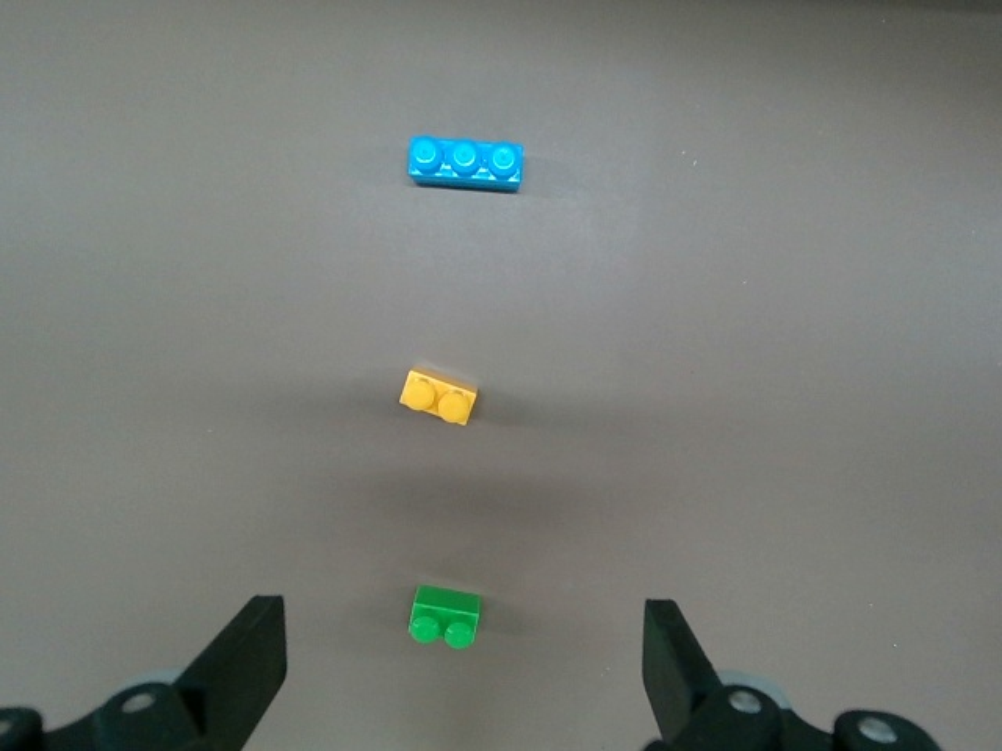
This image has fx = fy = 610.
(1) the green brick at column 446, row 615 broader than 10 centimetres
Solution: No.
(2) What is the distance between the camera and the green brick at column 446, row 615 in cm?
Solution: About 56.8 centimetres.
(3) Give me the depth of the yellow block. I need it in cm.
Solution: About 53.3 centimetres.
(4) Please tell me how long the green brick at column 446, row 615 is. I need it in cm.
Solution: About 6.5 centimetres.
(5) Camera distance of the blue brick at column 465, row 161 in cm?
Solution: About 49.6 centimetres.
